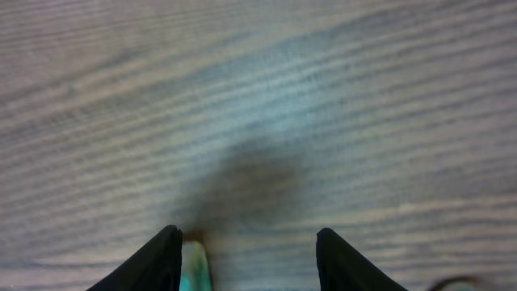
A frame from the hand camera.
> Would a 3 inches advance of the TCP along its approach vector fall short of the small packet near (195, 265)? Answer yes or no.
no
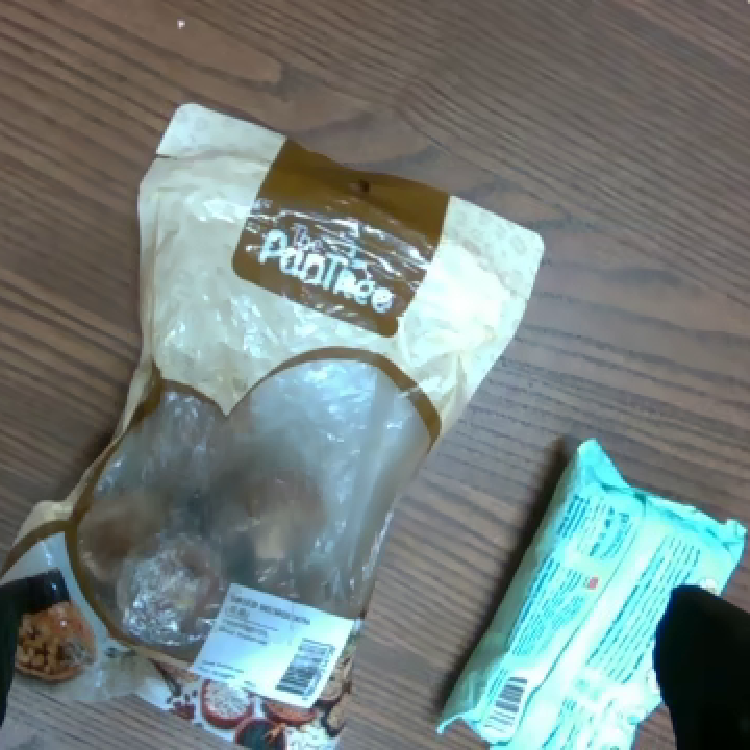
> Would a 10 inches advance of the TCP along its approach vector fall short of the pouch near (284, 376)? Answer yes or no.
no
